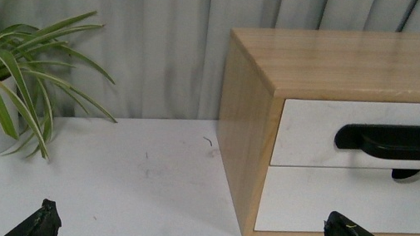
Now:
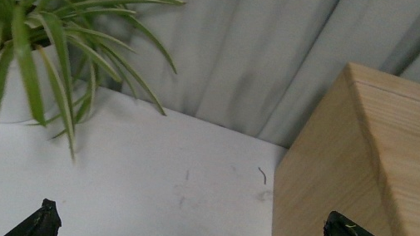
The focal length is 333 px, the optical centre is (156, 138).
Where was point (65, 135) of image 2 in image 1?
[37, 153]
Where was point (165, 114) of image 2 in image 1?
[116, 121]
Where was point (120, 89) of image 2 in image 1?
[73, 114]
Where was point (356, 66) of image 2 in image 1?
[237, 29]
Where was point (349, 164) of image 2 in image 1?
[246, 81]
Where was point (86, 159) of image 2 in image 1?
[59, 166]
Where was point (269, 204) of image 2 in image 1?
[219, 157]
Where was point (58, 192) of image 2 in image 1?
[42, 192]
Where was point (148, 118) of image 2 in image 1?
[103, 128]
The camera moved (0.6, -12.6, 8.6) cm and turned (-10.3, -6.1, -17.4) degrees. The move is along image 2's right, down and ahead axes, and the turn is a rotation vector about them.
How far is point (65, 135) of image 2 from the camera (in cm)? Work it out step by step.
Match in image 1: (37, 153)
Lens distortion: small
With the camera's turn undone = (37, 153) rotated by (10.3, 6.1, 17.4) degrees = (83, 64)
Shift in y = 64 - 135 = -71 px
Pixels from centre = 64 - 138 = -74 px
Depth = (focal length * move down - pixels from centre * move ahead) / shift = (333 * (-12.6) - (-74) * 8.6) / (-71) = (-4195.8 - (-636.4)) / (-71) = -3559.4 / (-71) = 50.1 cm
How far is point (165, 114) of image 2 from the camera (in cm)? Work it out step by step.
Match in image 1: (116, 121)
Lens distortion: small
With the camera's turn undone = (116, 121) rotated by (10.3, 6.1, 17.4) degrees = (167, 55)
Shift in y = 55 - 114 = -59 px
Pixels from centre = 55 - 138 = -83 px
Depth = (focal length * move down - pixels from centre * move ahead) / shift = (333 * (-12.6) - (-83) * 8.6) / (-59) = (-4195.8 - (-713.8)) / (-59) = -3482 / (-59) = 59.0 cm
